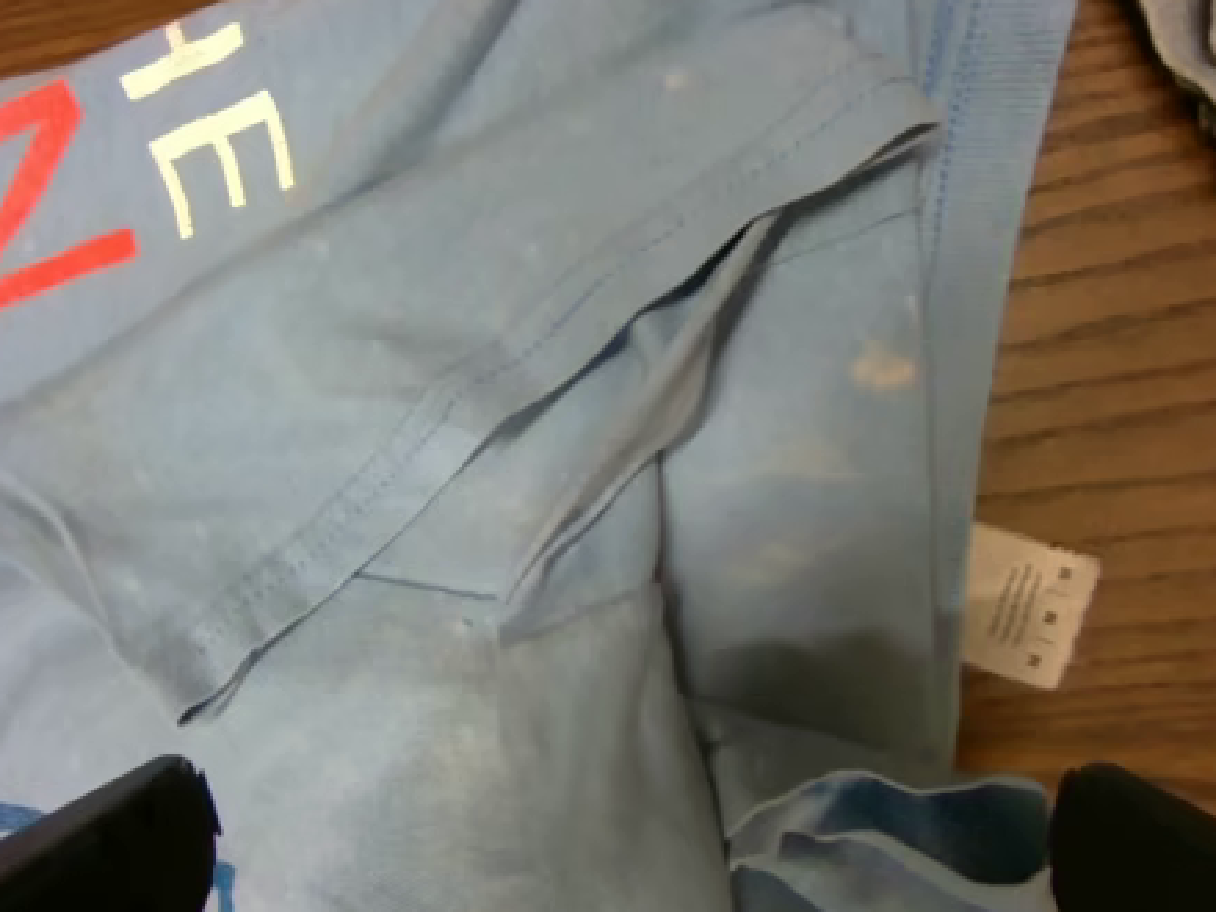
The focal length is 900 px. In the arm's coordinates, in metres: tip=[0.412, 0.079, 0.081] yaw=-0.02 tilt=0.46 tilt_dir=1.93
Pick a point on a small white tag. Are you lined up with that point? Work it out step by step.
Small white tag: at (1034, 581)
Where the gripper would land: (707, 660)
Error right in the picture ≈ 0.062 m
Error up in the picture ≈ 0.016 m
Picture right, in the arm's axes = (cos(yaw), sin(yaw)) = (cos(-0.02), sin(-0.02)) = (1.000, -0.020)
Picture up, in the arm's axes = (-sin(yaw), cos(yaw)) = (0.020, 1.000)
Move = error right * picture right + error up * picture up = 0.062 * (1.000, -0.020) + 0.016 * (0.020, 1.000) = (0.062, 0.015) m
New position = tip + move = (0.412, 0.079) + (0.062, 0.015) = (0.474, 0.094) m
Distance to move = sqrt(0.062^2 + 0.015^2) = 0.064 m
Lined up (within 0.02 m)? 0.064 >= 0.02, so no
